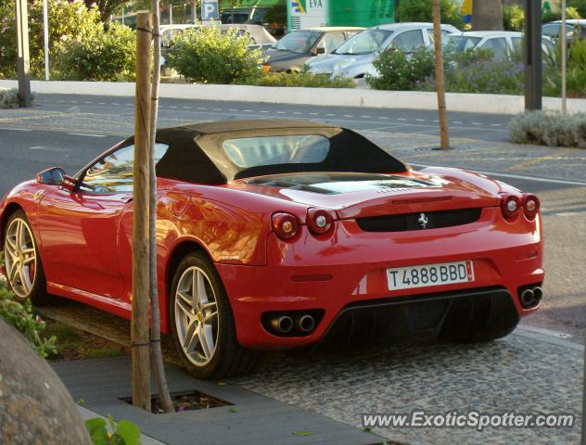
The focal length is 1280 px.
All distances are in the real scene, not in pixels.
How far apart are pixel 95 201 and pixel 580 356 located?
2861mm

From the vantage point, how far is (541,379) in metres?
6.16

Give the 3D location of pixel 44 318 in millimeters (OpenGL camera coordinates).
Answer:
(-1559, -603, -8055)

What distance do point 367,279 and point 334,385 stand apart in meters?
0.58

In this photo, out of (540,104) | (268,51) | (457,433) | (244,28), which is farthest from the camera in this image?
(244,28)

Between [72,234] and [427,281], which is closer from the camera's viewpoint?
[427,281]

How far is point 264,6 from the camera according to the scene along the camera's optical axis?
60.6m

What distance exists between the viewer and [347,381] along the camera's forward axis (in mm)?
6305

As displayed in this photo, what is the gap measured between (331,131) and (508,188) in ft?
4.02

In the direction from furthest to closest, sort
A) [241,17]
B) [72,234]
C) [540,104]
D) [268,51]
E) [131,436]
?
1. [241,17]
2. [268,51]
3. [540,104]
4. [72,234]
5. [131,436]

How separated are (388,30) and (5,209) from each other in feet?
85.4

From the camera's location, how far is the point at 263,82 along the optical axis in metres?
32.9

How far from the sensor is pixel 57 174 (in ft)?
26.1

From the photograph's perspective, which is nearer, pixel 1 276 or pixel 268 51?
pixel 1 276

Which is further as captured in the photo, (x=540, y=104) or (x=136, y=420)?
(x=540, y=104)

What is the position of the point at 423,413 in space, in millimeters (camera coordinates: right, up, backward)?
(573, -843, -5641)

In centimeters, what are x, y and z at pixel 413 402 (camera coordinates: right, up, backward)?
(55, -82, -583)

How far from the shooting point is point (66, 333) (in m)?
7.53

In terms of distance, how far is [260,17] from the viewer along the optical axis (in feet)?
205

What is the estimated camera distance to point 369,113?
1033 inches

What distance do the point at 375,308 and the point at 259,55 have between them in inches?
1183

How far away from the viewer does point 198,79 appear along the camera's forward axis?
120 feet

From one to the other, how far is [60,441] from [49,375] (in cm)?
28
